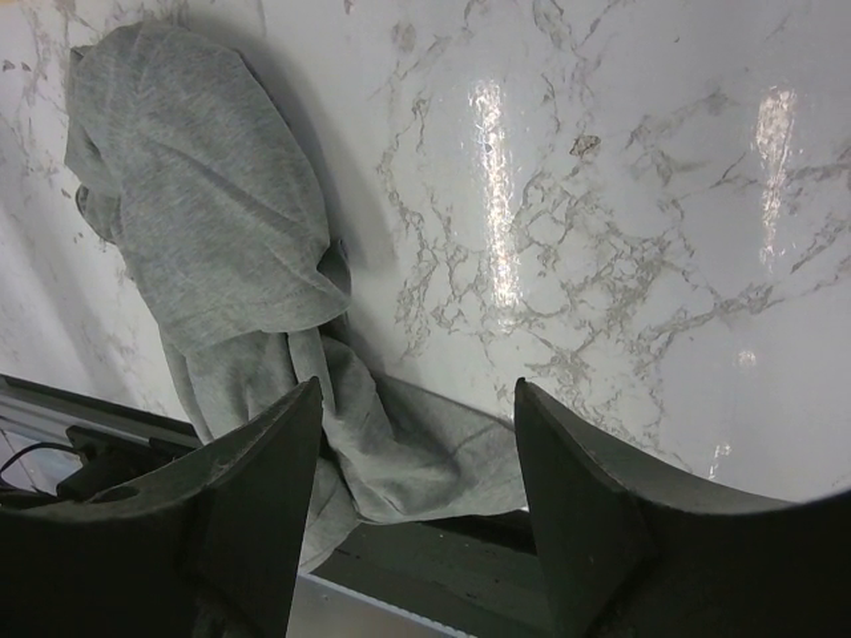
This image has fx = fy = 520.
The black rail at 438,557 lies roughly 30 centimeters from the fingertips.
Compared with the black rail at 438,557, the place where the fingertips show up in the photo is higher.
